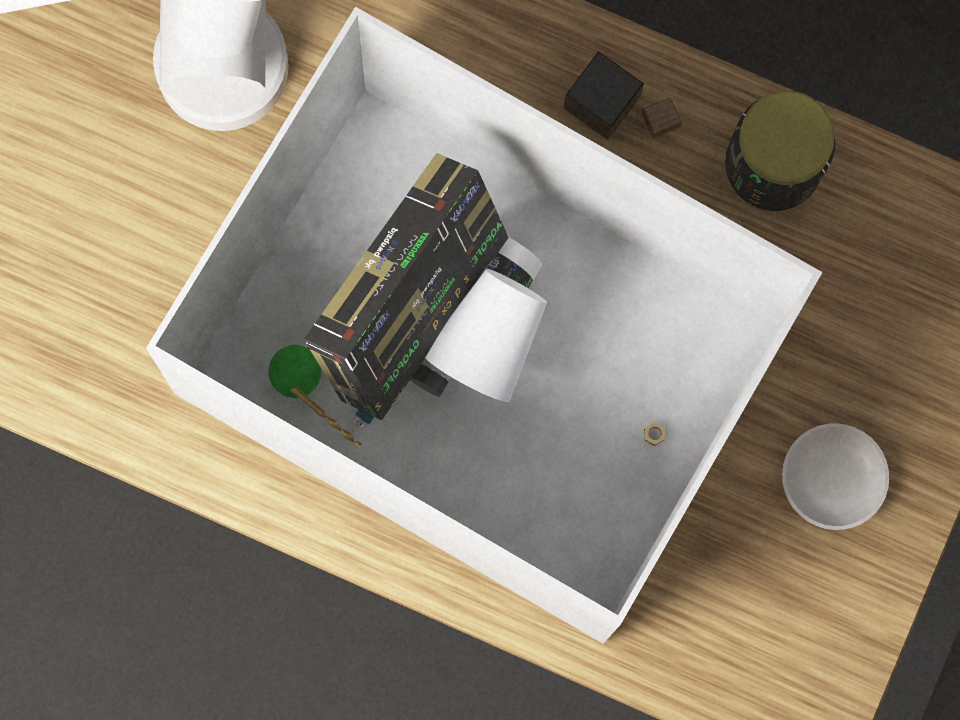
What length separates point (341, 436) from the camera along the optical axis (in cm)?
224.5

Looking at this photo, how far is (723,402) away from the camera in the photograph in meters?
2.253

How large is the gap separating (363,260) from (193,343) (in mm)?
173

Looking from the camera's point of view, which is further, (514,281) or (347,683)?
(347,683)

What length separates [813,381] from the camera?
2260mm

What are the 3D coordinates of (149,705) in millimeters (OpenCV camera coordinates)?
(-351, 367, 2953)

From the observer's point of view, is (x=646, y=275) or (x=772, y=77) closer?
(x=646, y=275)

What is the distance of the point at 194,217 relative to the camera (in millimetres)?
2276

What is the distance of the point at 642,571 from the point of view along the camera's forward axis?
6.717 ft

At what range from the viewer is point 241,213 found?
207.3 centimetres

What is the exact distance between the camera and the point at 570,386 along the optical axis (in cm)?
225.4

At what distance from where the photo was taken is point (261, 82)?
85.79 inches

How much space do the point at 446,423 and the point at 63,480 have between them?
33.79 inches

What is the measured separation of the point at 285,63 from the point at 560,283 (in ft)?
0.941

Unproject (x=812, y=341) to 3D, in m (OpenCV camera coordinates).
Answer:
(0.271, -0.015, 2.266)

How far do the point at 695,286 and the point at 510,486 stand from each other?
0.223m
